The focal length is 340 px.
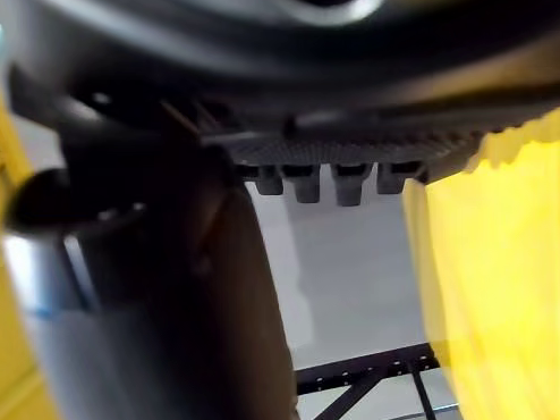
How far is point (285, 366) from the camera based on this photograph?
0.214 feet

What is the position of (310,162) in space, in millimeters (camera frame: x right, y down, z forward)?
(6, -10, 72)

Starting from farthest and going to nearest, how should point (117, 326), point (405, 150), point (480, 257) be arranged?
point (480, 257) > point (405, 150) > point (117, 326)

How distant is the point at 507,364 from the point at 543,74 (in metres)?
0.097

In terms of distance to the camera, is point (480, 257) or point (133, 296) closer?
point (133, 296)

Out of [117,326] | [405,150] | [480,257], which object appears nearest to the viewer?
[117,326]

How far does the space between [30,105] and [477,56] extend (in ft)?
0.203

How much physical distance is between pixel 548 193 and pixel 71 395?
0.086m

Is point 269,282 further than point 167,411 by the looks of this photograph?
Yes

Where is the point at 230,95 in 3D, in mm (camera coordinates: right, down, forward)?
(-7, -15, 48)

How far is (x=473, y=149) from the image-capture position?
8.4 centimetres

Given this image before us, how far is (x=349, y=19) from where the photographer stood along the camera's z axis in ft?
0.132

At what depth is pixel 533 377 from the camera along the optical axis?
81 mm

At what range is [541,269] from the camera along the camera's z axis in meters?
0.069

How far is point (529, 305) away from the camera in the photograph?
0.077 m

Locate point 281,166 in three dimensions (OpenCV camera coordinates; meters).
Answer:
(0.001, -0.012, 0.101)

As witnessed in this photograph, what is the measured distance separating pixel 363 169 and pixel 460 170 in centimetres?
3.0

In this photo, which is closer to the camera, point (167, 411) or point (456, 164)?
point (167, 411)

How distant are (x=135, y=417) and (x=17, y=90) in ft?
0.161

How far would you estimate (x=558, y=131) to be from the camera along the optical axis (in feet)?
0.201

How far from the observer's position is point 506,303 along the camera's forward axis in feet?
0.302

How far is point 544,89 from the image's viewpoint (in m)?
0.048

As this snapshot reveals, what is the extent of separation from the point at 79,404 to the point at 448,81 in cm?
6.3
